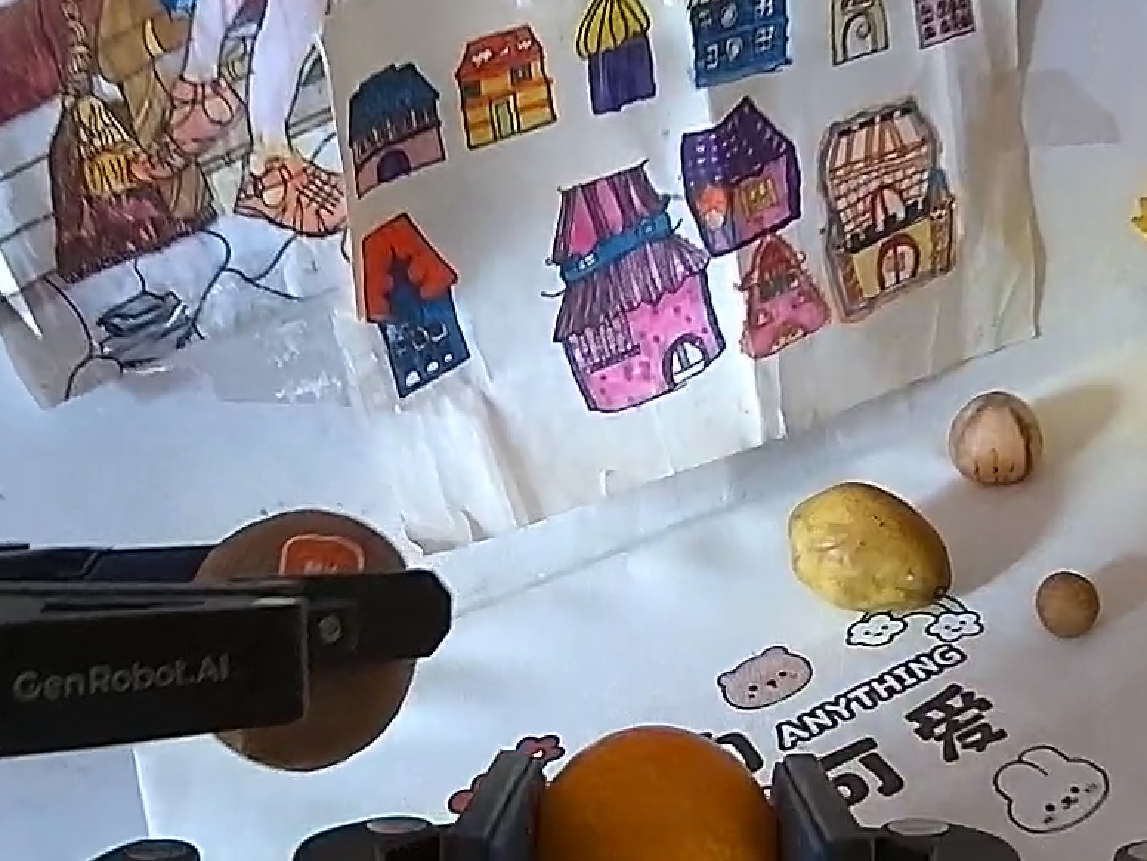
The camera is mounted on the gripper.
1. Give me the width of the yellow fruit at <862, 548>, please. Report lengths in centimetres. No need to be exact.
7 cm
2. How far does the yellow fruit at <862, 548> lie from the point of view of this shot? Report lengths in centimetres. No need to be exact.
46 cm
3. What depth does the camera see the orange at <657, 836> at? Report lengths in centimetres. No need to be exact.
13 cm
